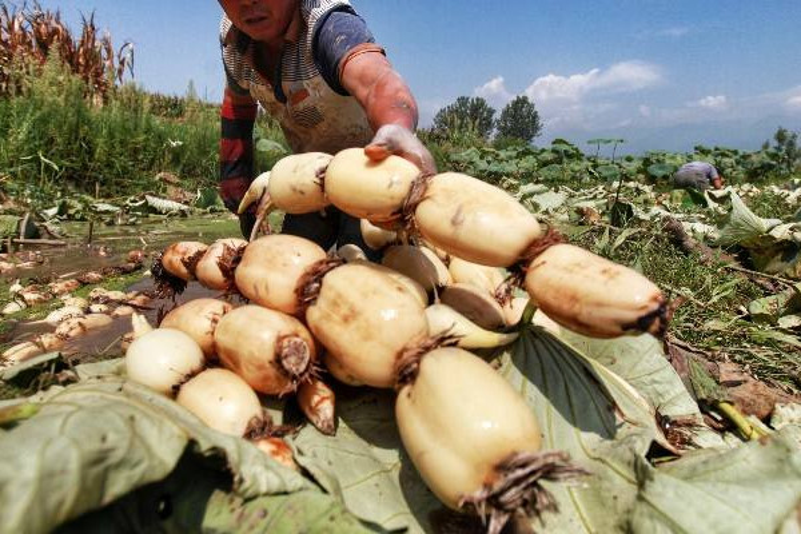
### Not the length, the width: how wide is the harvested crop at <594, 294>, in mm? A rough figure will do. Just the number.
78

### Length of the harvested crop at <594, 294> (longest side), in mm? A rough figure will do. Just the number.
150

